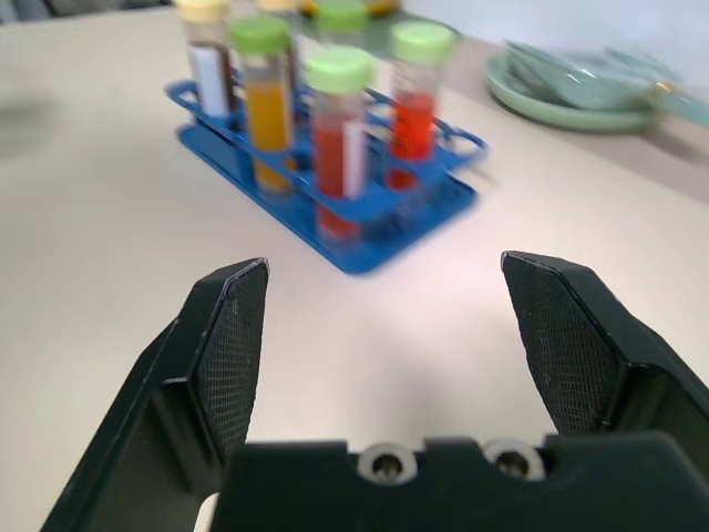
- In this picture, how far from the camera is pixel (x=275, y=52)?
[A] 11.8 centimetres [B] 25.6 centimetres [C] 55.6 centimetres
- [B]
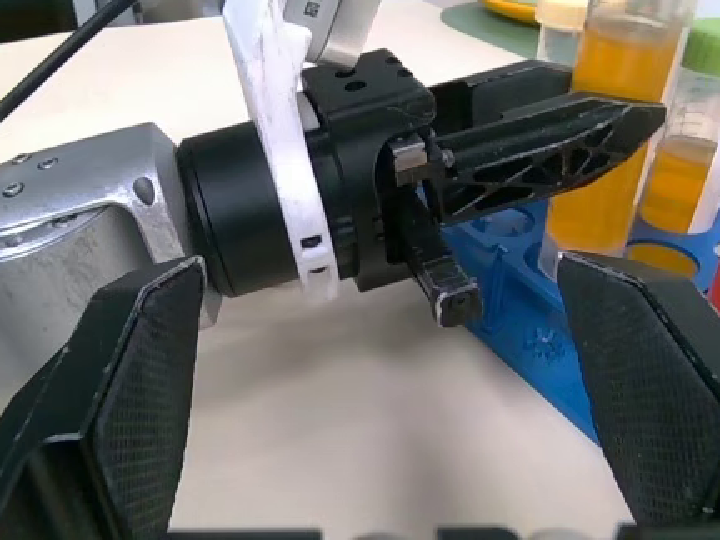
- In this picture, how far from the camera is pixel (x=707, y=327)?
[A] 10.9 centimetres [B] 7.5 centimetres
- [B]
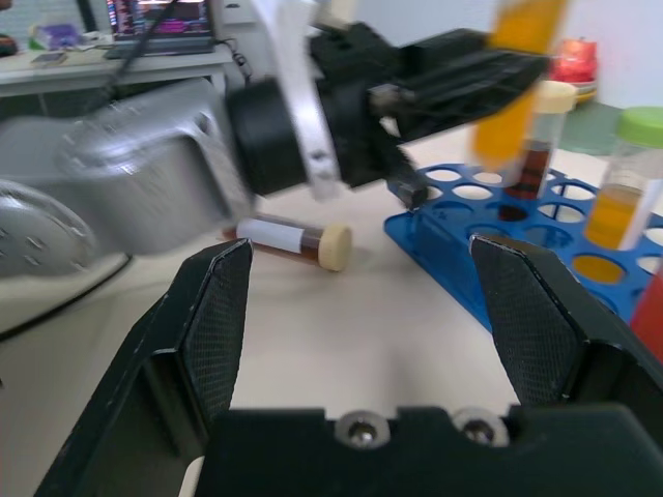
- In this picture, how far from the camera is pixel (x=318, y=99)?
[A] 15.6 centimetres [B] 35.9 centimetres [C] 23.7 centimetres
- [A]
